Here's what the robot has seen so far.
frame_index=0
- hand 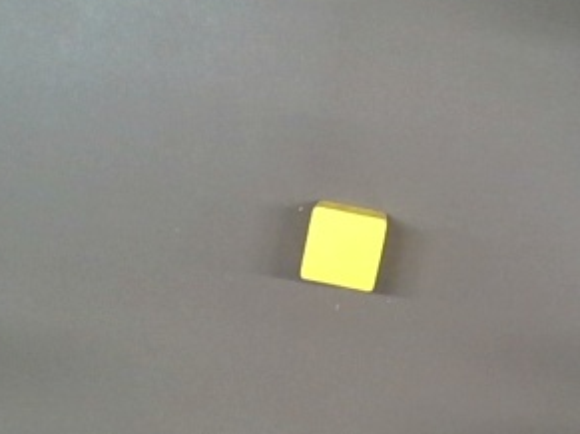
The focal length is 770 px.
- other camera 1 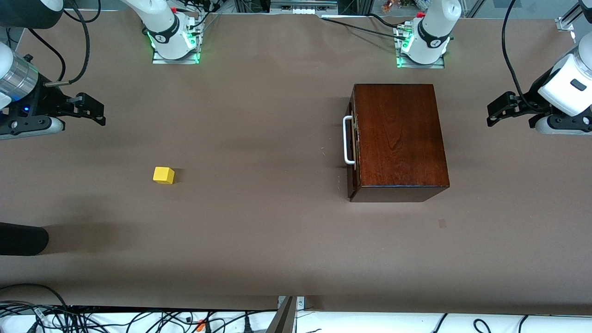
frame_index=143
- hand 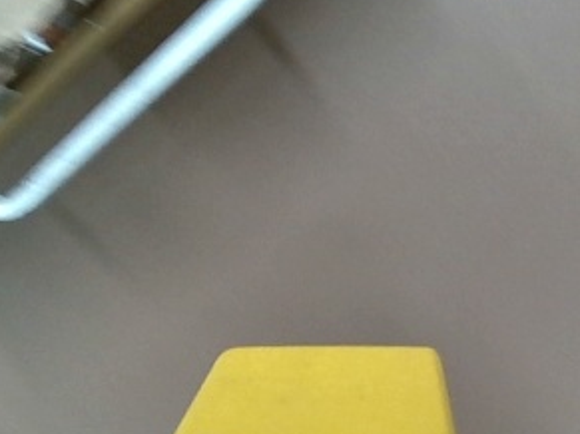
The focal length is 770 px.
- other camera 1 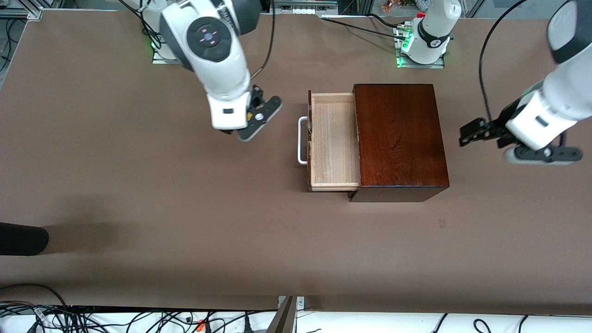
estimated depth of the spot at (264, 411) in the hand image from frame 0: 57.8 centimeters
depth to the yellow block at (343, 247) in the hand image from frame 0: 50.7 centimeters
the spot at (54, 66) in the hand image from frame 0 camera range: 56.8 centimeters
